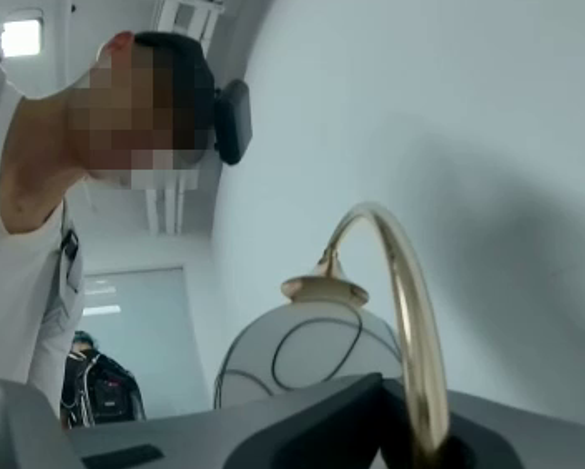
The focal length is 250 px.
Question: pixel [393, 150] further than 70 centimetres from cam
Write 1 for yes and 0 for no.
Answer: 0

Question: What's the camera depth reading for pixel [298, 178]?
Answer: The depth of pixel [298, 178] is 77.9 centimetres.

Question: What distance is pixel [338, 188] from the camera at?
Answer: The distance from the camera to pixel [338, 188] comes out to 57.9 centimetres.

Question: Depth-wise, which is further back, pixel [167, 193] or pixel [476, 240]?
Answer: Ranking pixel [167, 193] and pixel [476, 240] by depth, the farther comes out as pixel [167, 193].

Question: Can you measure pixel [338, 188] to pixel [393, 150]?
Answer: The actual distance between pixel [338, 188] and pixel [393, 150] is close to 18.4 centimetres.

Question: What's the z-distance of pixel [245, 69] from the camera?
Answer: Relative to the camera, pixel [245, 69] sits at a depth of 163.5 centimetres.

Question: Distance of pixel [225, 303] from the lens?
Answer: Looking through the camera, pixel [225, 303] is about 215.2 centimetres away.

Question: Next, the distance between pixel [245, 69] and pixel [476, 240].
Answer: Taking depth into account, pixel [245, 69] and pixel [476, 240] are 186.4 centimetres apart.

